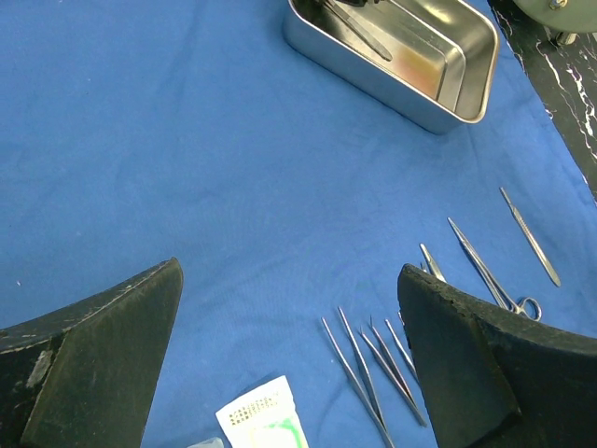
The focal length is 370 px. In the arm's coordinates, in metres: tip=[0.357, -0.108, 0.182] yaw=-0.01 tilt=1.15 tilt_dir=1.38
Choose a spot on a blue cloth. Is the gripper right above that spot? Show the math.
Blue cloth: pixel (166, 130)
Going straight down, the gripper lands at: (216, 294)
Error right in the picture ≈ -0.049 m
Error up in the picture ≈ 0.137 m
Picture right, in the arm's axes = (cos(yaw), sin(yaw)) = (cos(-0.01), sin(-0.01)) = (1.000, -0.010)
Picture up, in the arm's axes = (-sin(yaw), cos(yaw)) = (0.010, 1.000)
Move = error right · picture right + error up · picture up = -0.049 · (1.000, -0.010) + 0.137 · (0.010, 1.000) = (-0.048, 0.137) m
New position = tip + move = (0.357, -0.108) + (-0.048, 0.137) = (0.309, 0.029) m
Distance to move = √((-0.048)² + 0.137²) = 0.145 m
Lined up (within 0.02 m)? 0.145 ≥ 0.02, so no
